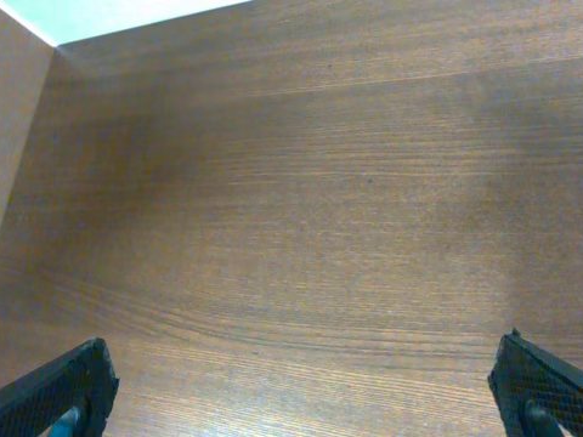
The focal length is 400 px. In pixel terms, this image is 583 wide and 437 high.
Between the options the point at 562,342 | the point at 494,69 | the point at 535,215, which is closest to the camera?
the point at 562,342

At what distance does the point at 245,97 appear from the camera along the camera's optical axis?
467 millimetres

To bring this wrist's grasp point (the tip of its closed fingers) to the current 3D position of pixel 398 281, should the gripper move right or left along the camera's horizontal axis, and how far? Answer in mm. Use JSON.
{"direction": "right", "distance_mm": 91}

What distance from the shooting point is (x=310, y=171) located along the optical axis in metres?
0.406

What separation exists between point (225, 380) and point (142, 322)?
0.121 meters

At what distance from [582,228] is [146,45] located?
22.42 inches

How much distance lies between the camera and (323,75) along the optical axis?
0.434m

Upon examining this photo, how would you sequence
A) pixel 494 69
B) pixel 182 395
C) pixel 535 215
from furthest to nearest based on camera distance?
pixel 182 395 > pixel 494 69 > pixel 535 215

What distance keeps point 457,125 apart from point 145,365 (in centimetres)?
39.5

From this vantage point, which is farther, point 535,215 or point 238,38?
point 238,38

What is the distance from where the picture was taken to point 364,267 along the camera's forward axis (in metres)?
0.357

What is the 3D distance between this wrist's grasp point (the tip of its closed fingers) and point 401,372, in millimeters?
259

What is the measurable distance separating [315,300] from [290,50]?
29.0 cm

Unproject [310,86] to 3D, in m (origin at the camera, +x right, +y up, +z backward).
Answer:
(0.021, 0.146, -0.436)

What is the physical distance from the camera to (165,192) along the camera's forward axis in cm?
47.3

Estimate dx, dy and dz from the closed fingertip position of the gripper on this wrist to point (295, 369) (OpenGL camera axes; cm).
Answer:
(0.1, -10.2, -26.0)

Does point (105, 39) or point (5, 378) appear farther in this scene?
point (105, 39)

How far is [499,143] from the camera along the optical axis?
1.118 feet

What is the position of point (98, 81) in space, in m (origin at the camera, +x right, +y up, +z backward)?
(-0.280, 0.199, -0.583)

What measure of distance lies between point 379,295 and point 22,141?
571 mm

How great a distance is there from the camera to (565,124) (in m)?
0.324

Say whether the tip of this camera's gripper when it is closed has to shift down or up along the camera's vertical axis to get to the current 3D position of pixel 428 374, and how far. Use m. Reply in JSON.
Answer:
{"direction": "down", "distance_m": 0.092}

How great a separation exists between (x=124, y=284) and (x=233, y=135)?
213mm

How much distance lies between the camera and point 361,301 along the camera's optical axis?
0.349 meters

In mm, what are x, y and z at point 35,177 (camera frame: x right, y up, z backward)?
(-366, 58, -576)

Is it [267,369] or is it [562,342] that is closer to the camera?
[562,342]

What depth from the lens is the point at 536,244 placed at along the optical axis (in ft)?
1.010
